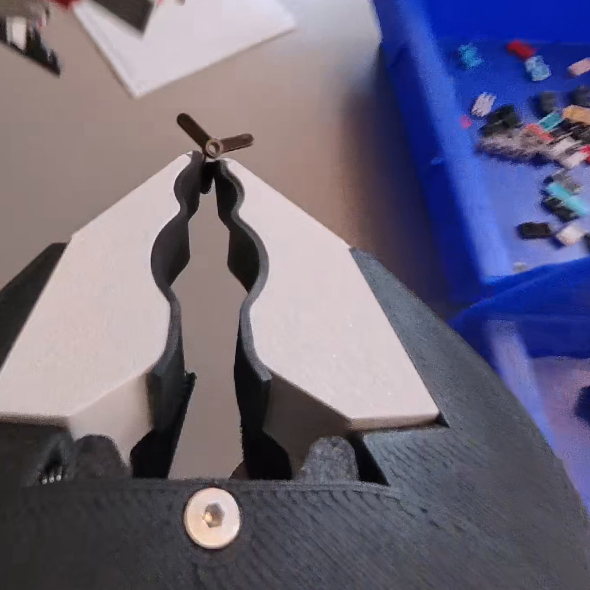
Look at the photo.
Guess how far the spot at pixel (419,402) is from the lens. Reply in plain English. The depth of the spot at pixel (419,402) is 0.076 m.
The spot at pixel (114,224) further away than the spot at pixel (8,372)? yes
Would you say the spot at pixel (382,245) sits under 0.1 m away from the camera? no
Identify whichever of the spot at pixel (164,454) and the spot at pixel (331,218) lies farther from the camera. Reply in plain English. For the spot at pixel (164,454) versus the spot at pixel (331,218), the deeper object is the spot at pixel (331,218).
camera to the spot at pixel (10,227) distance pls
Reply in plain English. The scene depth at the spot at pixel (10,227) is 0.211 m.
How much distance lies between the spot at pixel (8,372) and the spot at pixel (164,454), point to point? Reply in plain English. The segment joining the spot at pixel (8,372) and the spot at pixel (164,454) has a length of 0.151 m.
